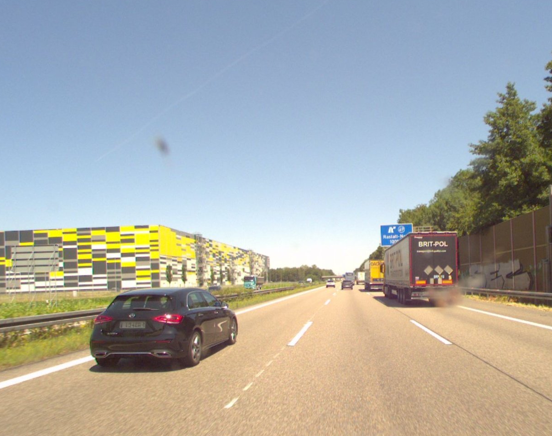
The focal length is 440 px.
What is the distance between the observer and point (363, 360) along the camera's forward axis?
8.02 meters

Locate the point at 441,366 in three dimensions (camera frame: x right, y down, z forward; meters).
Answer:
(2.86, 2.51, 7.03)

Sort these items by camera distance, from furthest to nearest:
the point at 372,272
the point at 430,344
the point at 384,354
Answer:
1. the point at 372,272
2. the point at 430,344
3. the point at 384,354

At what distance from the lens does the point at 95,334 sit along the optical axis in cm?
575

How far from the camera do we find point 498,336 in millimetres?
10346

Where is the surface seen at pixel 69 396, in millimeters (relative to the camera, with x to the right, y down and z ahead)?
(-2665, 2347, 6033)

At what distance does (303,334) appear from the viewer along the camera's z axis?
12.4 m

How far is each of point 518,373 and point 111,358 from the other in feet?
19.2

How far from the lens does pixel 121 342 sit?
5.73 meters

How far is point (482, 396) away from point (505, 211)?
114 ft

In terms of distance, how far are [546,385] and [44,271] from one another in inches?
1838

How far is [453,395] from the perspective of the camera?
5.24 m

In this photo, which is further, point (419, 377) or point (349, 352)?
point (349, 352)

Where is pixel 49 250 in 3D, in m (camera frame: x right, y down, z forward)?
(-20.77, 3.38, 45.05)

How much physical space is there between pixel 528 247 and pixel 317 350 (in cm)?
2590

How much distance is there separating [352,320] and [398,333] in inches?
181

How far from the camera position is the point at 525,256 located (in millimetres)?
29408

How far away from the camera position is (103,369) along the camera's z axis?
5.61 meters

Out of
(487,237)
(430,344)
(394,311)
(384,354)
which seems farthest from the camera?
(487,237)

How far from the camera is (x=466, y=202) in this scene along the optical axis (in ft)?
204

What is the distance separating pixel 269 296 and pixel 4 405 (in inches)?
1388

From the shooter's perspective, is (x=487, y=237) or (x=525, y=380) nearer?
(x=525, y=380)
